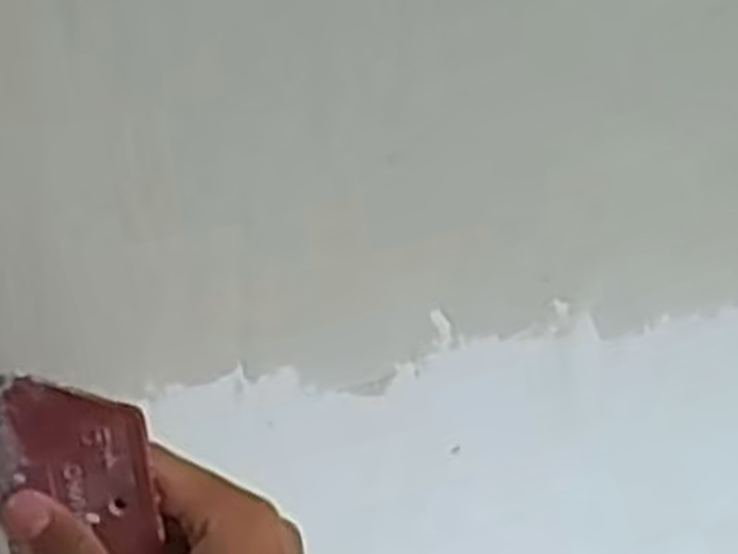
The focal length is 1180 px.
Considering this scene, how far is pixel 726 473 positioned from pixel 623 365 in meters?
0.110

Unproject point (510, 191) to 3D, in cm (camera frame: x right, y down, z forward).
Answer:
(6.4, -3.8, 53.0)

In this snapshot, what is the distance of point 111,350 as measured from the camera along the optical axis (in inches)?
17.65

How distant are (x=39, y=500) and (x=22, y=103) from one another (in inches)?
5.30

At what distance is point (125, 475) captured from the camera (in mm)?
391

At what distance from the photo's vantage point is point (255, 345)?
478 millimetres

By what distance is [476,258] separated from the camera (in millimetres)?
527

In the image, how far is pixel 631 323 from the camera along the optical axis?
1.879 feet

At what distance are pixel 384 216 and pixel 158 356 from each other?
0.111m

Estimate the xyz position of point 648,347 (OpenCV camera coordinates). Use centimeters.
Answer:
(13.9, 3.5, 58.4)

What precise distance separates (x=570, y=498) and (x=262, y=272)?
0.211 meters

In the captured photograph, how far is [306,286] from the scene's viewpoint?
0.485 metres

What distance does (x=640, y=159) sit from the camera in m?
0.561

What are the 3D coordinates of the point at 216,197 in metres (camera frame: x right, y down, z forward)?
(-0.058, -0.030, 0.456)

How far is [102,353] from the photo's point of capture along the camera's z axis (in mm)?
446

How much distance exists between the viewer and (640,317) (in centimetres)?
57.6
